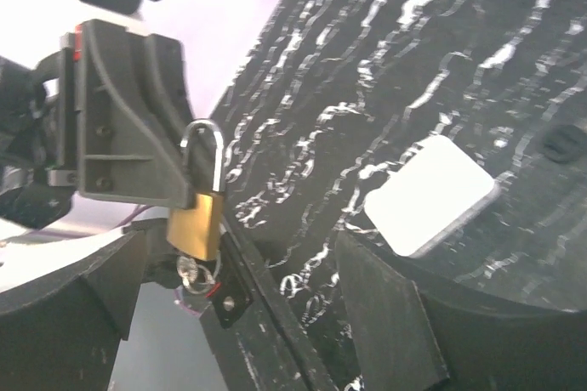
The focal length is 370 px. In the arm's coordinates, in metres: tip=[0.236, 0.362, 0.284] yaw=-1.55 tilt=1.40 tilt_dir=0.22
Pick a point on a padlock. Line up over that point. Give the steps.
Padlock: at (193, 224)
Going straight down, the gripper lands at: (467, 296)
Gap right in the picture: about -0.025 m
Gap up in the picture: about 0.012 m
Picture right, in the arm's axes = (cos(yaw), sin(yaw)) = (cos(-1.55), sin(-1.55)) = (0.021, -1.000)
Picture up, in the arm's axes = (-sin(yaw), cos(yaw)) = (1.000, 0.021)
Move = gap right * picture right + gap up * picture up = -0.025 * (0.021, -1.000) + 0.012 * (1.000, 0.021) = (0.011, 0.025) m
New position = tip + move = (0.236, 0.362) + (0.011, 0.025) = (0.247, 0.387) m
Distance to move = sqrt(0.011^2 + 0.025^2) = 0.027 m
Lined up before the move (within 0.02 m)? 0.027 >= 0.02, so no
